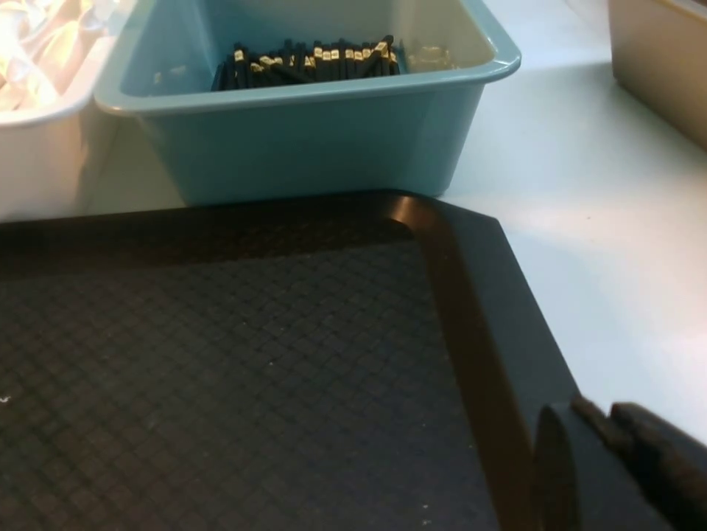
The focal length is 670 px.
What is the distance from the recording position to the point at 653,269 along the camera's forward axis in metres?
0.356

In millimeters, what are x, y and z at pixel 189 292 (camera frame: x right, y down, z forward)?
(-90, 15, 364)

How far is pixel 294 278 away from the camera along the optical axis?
0.366 m

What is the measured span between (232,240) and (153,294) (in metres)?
0.058

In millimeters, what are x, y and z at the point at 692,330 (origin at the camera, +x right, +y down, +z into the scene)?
(161, 31, 320)

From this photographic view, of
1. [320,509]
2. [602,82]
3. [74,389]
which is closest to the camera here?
[320,509]

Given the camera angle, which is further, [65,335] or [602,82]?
[602,82]

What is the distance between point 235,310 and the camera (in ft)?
1.145

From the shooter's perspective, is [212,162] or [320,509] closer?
[320,509]

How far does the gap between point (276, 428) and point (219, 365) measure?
0.164ft

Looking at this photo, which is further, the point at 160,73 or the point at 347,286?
the point at 160,73

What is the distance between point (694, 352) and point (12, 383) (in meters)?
0.320

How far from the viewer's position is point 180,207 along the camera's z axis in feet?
1.402

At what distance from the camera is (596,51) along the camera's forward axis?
577 mm

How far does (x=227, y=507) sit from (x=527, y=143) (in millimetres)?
324

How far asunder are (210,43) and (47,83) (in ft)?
0.662

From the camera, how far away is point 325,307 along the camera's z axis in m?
0.346

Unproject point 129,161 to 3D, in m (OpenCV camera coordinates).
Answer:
(-0.161, -0.075, 0.481)

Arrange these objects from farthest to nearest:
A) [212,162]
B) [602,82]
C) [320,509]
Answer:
[602,82]
[212,162]
[320,509]

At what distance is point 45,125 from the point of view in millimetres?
355

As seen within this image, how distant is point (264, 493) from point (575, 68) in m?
0.442

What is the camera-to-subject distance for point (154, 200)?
43.5cm

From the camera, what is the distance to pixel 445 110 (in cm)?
37.2
